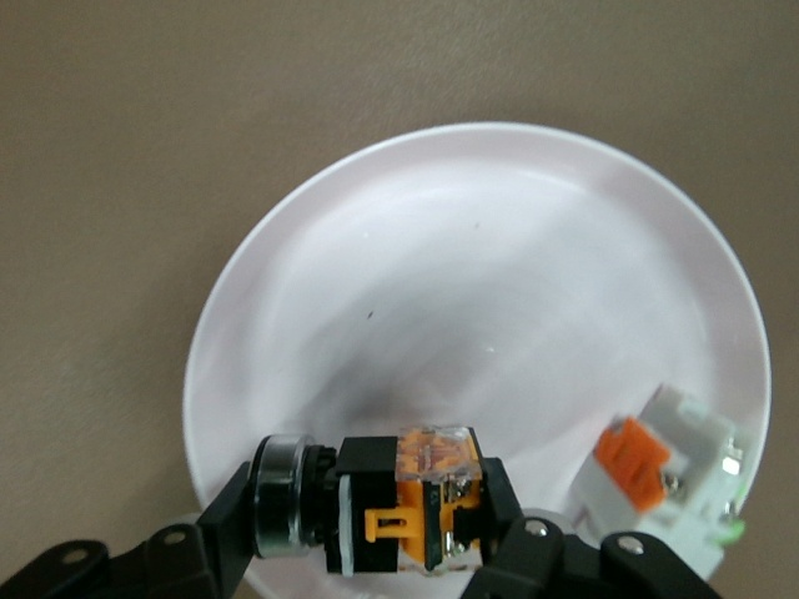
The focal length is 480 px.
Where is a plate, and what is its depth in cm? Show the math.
Position in the image: (506, 280)
Opposite edges: (203, 311), (762, 321)
Span in the image = √((762 − 203)² + (321 − 311)²) = 559 px
Real span ≈ 16.9 cm
Depth = focal length × real span ÷ span in the image = 480 × 16.9 ÷ 559 = 14.5 cm
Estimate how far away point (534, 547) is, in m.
0.104
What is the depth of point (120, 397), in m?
0.168
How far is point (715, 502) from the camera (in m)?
0.138
